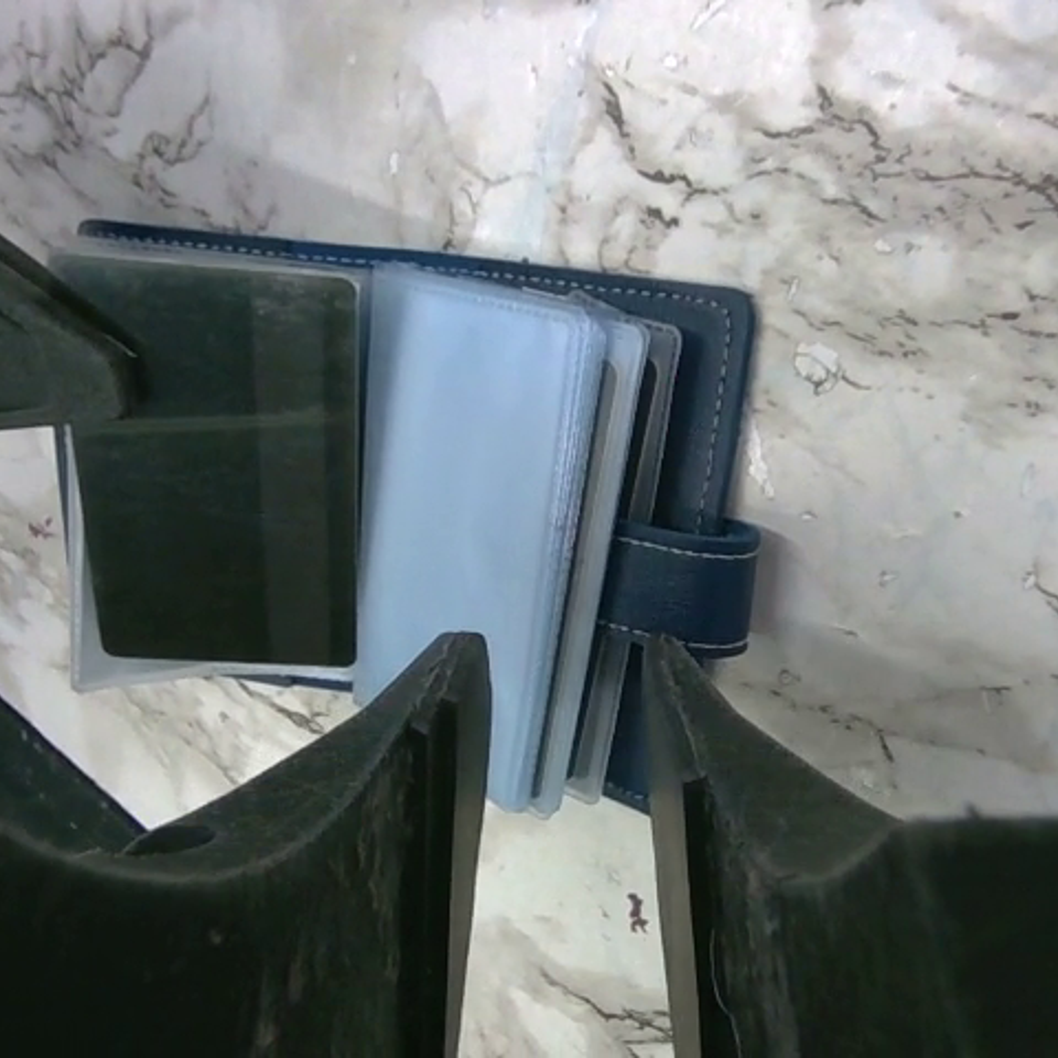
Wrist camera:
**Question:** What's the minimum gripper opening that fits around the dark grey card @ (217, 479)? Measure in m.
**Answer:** 0.05 m

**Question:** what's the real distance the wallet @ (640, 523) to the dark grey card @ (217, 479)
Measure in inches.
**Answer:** 3 in

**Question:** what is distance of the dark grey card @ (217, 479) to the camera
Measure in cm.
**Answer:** 18 cm

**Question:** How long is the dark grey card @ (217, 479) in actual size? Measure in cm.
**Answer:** 8 cm

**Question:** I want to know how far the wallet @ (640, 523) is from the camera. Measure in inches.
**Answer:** 7 in

